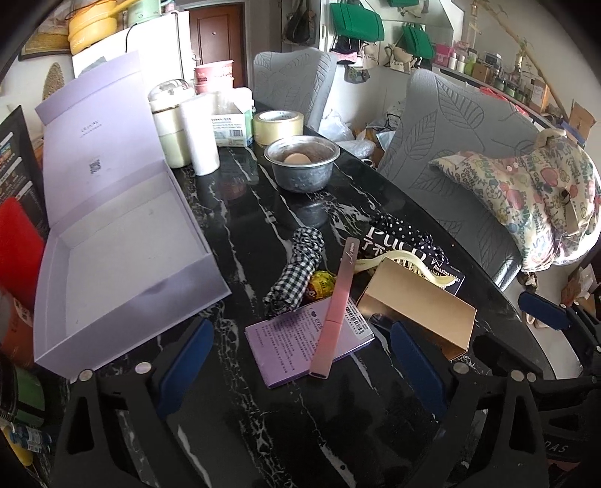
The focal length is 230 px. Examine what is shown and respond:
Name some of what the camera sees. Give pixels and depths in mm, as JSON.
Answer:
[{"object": "checked cloth", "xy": [296, 274], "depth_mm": 173}, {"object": "yellow wrapped ball", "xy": [323, 285], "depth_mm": 184}, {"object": "open lavender box", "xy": [124, 263], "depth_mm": 218}, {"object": "tape roll", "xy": [278, 125], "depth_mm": 378}, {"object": "purple booklet", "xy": [293, 345], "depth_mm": 161}, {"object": "metal bowl", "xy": [300, 165], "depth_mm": 249}]

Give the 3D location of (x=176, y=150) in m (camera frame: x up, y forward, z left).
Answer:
(0.176, 0.324, 0.209)

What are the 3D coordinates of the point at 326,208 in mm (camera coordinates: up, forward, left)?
(57, 285, -34)

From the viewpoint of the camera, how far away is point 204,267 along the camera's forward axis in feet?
0.54

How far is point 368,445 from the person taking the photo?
122 mm

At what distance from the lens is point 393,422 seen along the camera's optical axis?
0.431 feet

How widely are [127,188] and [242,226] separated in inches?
7.57

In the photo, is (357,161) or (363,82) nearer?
(357,161)

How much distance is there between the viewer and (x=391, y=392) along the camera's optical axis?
148mm

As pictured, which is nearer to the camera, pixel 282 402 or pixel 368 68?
pixel 282 402

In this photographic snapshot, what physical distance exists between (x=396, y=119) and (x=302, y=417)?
201.9 cm

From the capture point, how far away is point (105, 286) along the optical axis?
0.643 ft

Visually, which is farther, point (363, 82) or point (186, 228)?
point (363, 82)

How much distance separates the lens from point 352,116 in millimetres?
1864

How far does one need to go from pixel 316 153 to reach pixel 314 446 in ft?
1.11

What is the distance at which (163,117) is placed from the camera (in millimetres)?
272

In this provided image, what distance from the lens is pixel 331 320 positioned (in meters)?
0.16

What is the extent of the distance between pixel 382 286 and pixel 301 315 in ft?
0.22
